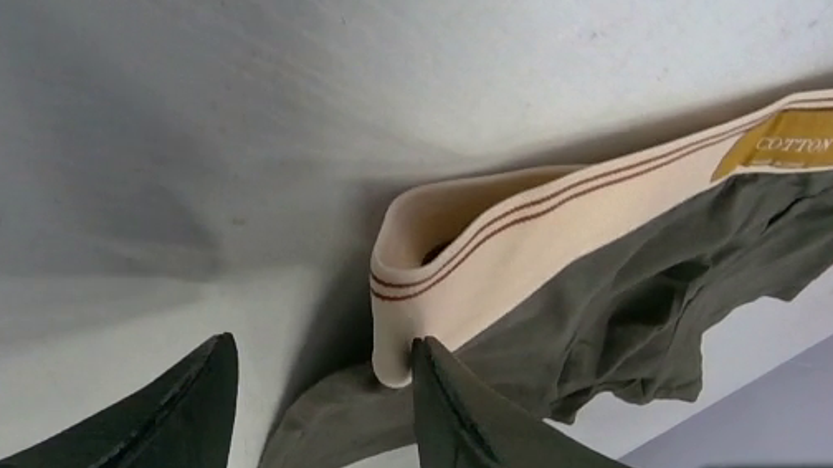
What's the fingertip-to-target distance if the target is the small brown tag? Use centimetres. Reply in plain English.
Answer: Straight-line range from the fingertips to the small brown tag: 16.5 centimetres.
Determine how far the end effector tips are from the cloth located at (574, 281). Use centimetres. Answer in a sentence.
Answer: The gap from the gripper tips to the cloth is around 11.3 centimetres.
